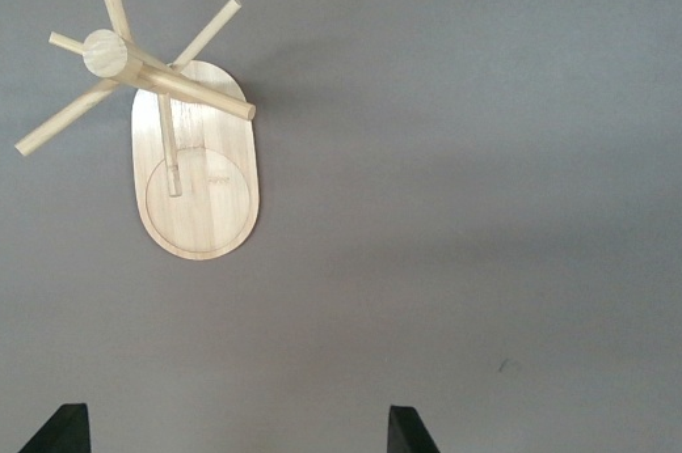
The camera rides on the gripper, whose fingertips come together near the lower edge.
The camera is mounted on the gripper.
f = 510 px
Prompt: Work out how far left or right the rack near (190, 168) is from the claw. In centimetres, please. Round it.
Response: 8 cm to the left.

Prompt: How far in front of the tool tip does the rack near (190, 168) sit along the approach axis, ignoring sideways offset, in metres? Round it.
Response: About 0.41 m.

